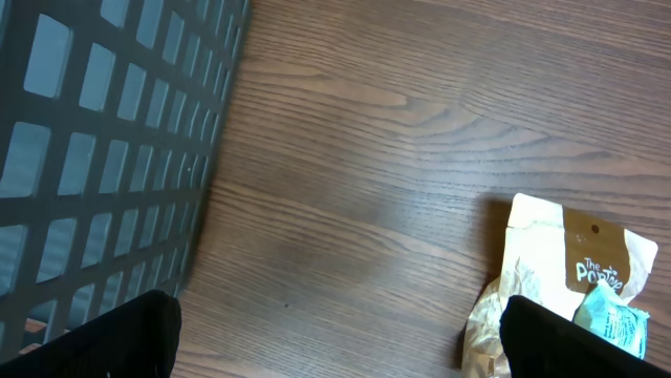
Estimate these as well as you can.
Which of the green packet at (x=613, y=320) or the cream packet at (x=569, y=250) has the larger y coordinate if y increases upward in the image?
The cream packet
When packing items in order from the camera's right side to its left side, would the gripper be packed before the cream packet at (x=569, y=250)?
No
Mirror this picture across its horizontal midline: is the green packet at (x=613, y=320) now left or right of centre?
Right
